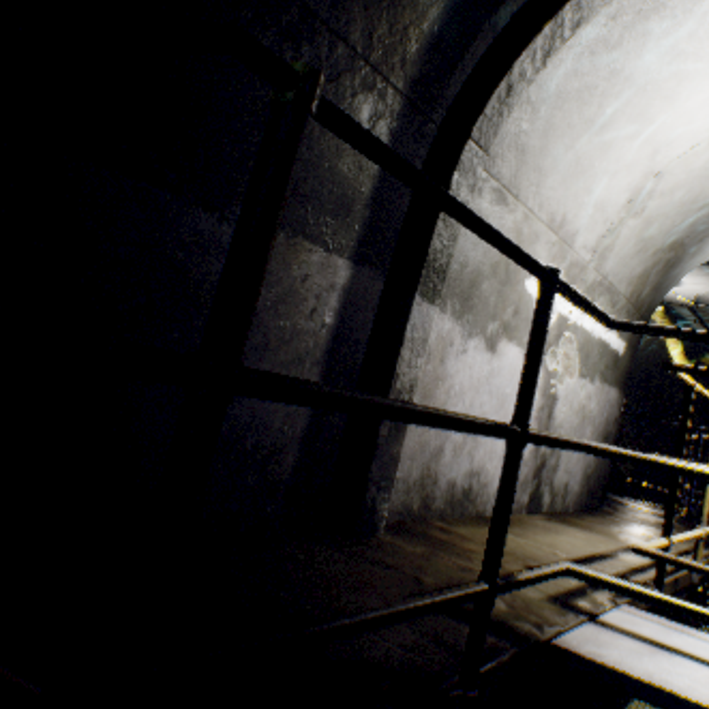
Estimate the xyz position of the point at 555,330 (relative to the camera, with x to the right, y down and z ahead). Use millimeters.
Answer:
(1758, -207, 5786)

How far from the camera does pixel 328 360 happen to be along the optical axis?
356 centimetres

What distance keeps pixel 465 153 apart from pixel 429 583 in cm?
218

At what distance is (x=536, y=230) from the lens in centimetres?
500

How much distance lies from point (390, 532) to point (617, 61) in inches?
132

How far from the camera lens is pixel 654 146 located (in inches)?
208

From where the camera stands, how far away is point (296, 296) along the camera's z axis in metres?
3.28

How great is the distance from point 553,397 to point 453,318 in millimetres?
2061

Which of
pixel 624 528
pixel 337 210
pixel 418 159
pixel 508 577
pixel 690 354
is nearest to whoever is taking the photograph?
pixel 508 577

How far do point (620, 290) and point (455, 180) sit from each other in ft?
12.4

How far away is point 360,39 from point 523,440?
6.78ft

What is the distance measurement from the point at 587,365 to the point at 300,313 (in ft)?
13.6

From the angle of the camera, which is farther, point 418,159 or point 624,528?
point 624,528

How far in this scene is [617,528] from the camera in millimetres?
6366

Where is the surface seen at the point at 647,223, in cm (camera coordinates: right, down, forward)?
(287, -127, 628)

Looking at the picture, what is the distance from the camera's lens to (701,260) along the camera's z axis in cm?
803

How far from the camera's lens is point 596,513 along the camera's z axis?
284 inches

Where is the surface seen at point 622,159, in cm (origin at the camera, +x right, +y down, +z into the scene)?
(219, -159, 522)

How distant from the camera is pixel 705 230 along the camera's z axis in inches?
282

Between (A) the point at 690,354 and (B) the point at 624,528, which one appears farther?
(A) the point at 690,354

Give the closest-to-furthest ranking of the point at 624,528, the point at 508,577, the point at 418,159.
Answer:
the point at 508,577 < the point at 418,159 < the point at 624,528

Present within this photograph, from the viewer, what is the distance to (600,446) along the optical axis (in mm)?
2639
